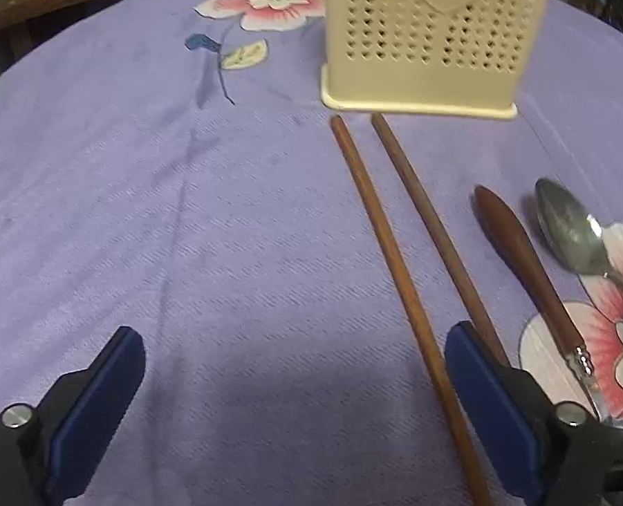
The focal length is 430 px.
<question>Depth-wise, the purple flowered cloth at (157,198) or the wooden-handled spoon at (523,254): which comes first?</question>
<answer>The wooden-handled spoon, it seems.</answer>
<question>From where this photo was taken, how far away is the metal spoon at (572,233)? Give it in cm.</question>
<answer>Looks like 17.3 centimeters.</answer>
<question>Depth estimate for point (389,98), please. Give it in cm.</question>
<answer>Maybe 24.7 centimeters.</answer>
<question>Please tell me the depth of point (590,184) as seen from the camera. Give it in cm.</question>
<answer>Depth: 21.4 centimeters.</answer>
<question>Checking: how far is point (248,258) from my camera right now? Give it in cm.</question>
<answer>Maybe 18.3 centimeters.</answer>
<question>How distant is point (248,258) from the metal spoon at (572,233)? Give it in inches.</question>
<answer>Roughly 5.9 inches in a straight line.</answer>
